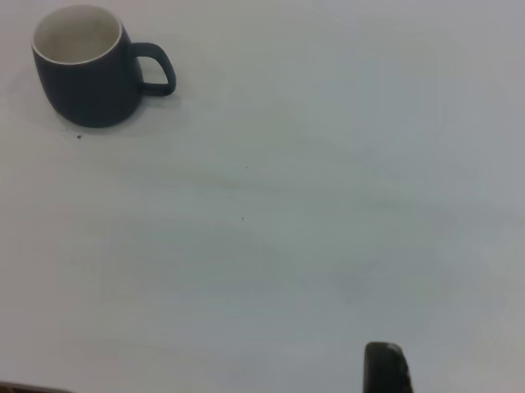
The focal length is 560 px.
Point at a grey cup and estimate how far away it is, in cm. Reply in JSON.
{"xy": [89, 84], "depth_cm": 51.7}
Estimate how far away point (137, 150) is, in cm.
56.5
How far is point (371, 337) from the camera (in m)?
0.483
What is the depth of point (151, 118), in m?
0.585
